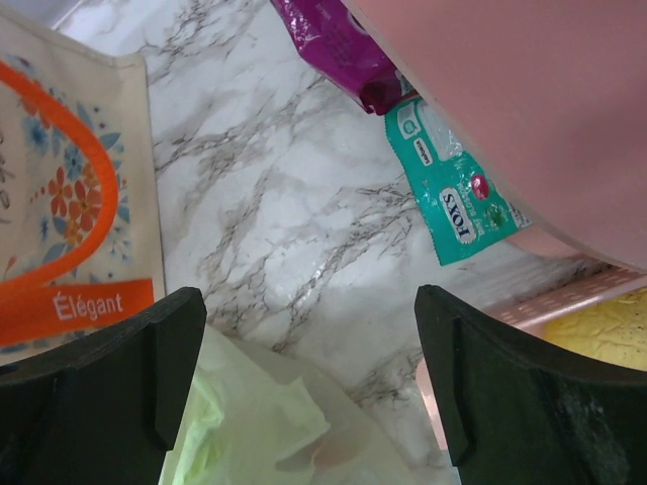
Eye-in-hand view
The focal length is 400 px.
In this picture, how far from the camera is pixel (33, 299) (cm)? 28.5 cm.
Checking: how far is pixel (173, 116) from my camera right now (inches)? 16.0 in.
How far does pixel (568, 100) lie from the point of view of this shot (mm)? 144 mm.
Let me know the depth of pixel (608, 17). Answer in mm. 140 mm.
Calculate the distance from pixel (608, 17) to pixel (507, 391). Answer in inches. 5.6 in.
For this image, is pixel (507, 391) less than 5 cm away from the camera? No.
